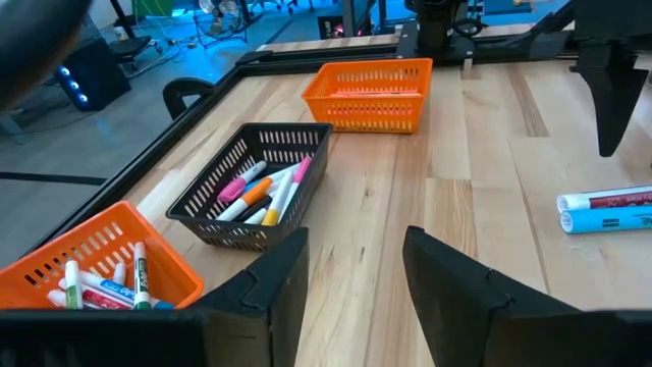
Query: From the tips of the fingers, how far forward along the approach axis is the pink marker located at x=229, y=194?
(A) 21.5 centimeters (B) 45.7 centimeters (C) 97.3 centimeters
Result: (A)
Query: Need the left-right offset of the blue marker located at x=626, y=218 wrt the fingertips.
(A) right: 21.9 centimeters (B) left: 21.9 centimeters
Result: (A)
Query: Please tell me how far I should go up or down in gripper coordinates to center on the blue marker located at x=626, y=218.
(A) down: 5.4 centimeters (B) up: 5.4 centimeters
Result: (A)
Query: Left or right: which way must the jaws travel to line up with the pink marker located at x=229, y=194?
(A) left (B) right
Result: (A)
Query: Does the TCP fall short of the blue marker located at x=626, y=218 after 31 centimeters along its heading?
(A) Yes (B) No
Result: (B)
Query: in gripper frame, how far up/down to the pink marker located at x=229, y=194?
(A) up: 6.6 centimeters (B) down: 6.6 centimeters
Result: (B)
